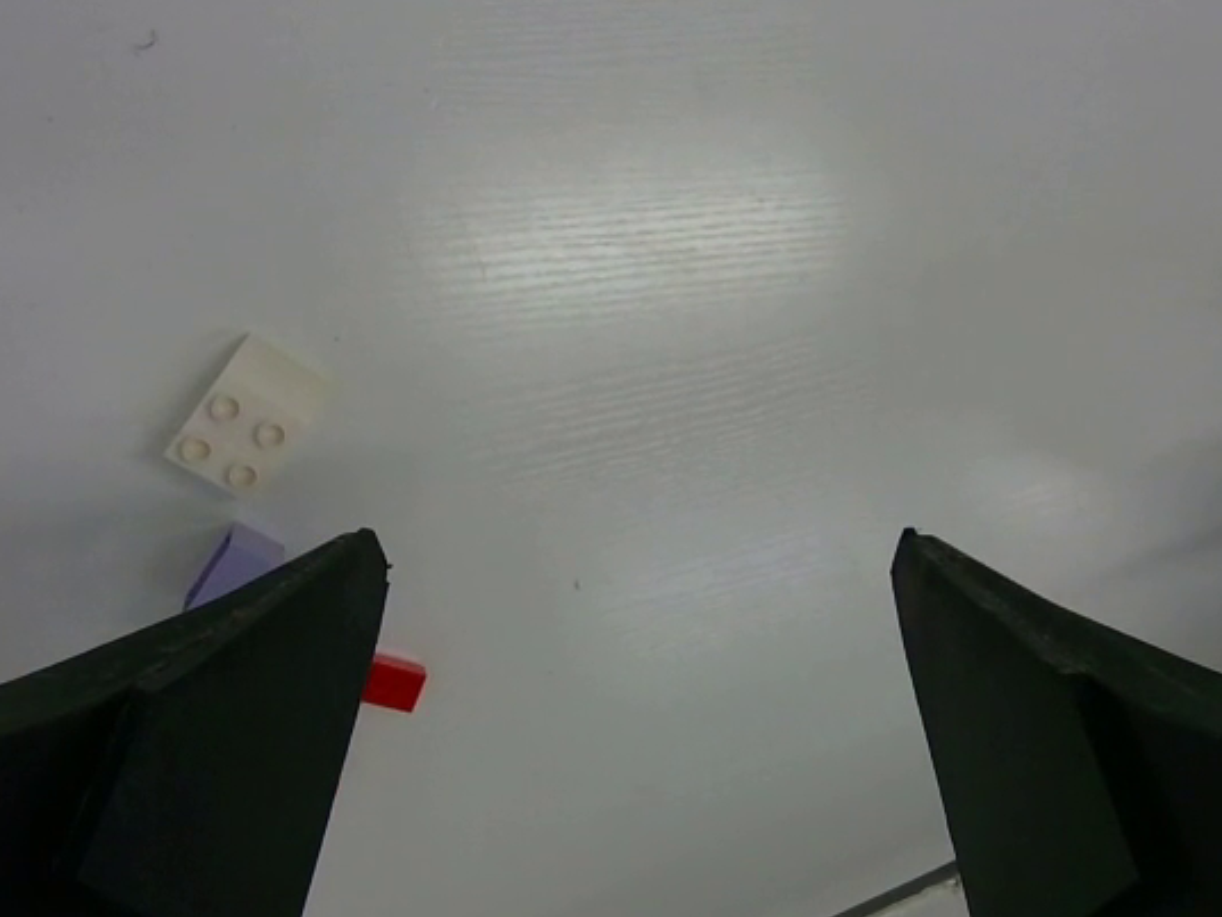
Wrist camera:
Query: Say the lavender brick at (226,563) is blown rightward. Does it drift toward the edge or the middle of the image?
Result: The middle
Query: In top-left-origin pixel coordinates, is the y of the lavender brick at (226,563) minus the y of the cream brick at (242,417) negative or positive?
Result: Positive
